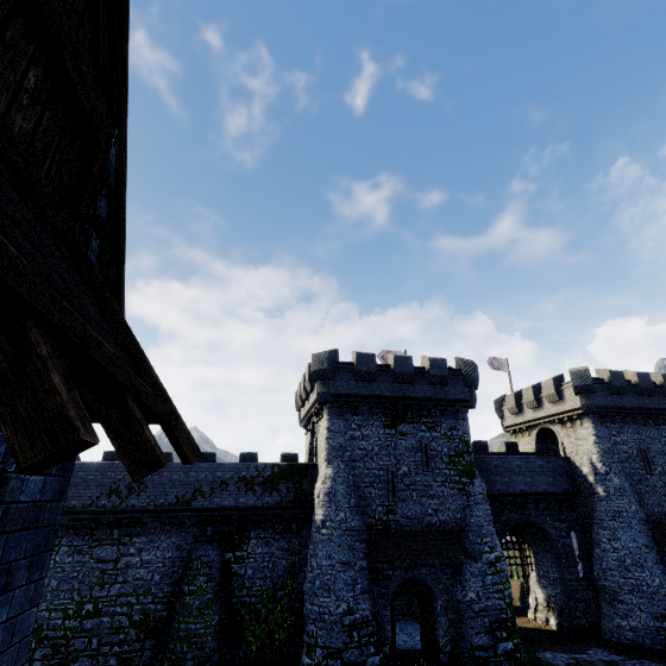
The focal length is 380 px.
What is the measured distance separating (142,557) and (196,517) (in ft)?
10.9

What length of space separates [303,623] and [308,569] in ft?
13.6

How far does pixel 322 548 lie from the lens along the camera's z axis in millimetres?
20442

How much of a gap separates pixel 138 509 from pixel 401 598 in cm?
1946

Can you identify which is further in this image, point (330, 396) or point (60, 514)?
point (330, 396)

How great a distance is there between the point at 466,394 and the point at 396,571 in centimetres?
1163

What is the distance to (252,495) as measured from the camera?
77.3 feet

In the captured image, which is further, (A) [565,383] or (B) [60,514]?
(A) [565,383]

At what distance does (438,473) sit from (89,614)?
20470 millimetres

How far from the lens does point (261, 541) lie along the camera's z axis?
23.1m

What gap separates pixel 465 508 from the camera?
907 inches

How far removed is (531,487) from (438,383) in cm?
1122

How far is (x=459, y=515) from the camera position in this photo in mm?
22816

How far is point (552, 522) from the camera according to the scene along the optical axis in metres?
27.0

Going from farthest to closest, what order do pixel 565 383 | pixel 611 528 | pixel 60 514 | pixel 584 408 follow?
pixel 565 383 → pixel 584 408 → pixel 611 528 → pixel 60 514

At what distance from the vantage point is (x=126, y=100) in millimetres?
3991

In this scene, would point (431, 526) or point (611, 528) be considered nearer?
point (431, 526)

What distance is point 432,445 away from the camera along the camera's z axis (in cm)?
2419

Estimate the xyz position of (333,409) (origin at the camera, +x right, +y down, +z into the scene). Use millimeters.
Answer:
(113, 4926, 23895)

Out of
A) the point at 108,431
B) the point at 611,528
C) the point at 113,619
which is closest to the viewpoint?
the point at 108,431

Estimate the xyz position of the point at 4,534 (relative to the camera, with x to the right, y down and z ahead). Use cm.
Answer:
(-214, 133, 258)

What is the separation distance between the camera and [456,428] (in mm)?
24940

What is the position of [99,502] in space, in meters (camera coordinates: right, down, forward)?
(-13.08, 9.64, 22.02)
